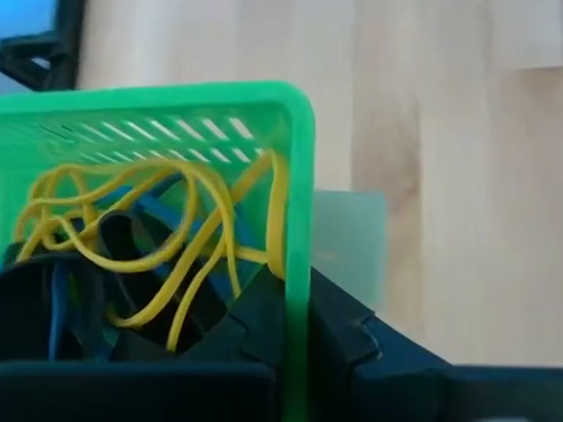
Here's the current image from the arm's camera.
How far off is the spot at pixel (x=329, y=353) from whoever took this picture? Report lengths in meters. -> 0.07 m
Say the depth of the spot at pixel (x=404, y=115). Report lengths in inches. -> 12 in
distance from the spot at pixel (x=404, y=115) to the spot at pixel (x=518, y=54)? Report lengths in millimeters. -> 85 mm
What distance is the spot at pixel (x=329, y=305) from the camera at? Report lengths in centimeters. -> 8 cm
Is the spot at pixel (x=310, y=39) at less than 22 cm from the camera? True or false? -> False
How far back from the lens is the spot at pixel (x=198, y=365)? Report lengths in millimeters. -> 35 mm
